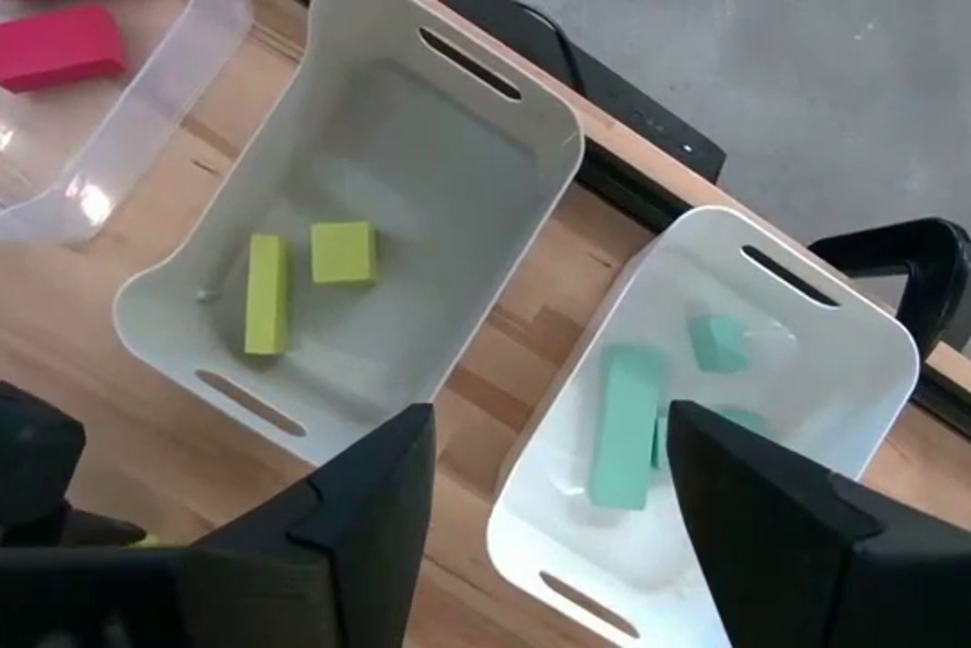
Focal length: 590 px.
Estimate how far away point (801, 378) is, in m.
0.349
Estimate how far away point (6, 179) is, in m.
0.323
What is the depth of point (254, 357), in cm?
32.8
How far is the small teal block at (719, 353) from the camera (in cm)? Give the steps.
True span ≈ 3.5 cm
Opposite edges: (713, 315), (723, 374)
Span in the image = sqrt((723 - 713)^2 + (374 - 315)^2) = 60 px
Distance = focal length * true span / span in the image = 590 * 3.5 / 60 = 34.4 cm
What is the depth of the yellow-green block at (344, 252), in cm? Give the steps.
True span ≈ 3.3 cm
Opposite edges: (311, 252), (374, 252)
Span in the image = 374 - 311 = 63 px
Distance = focal length * true span / span in the image = 590 * 3.3 / 63 = 30.9 cm
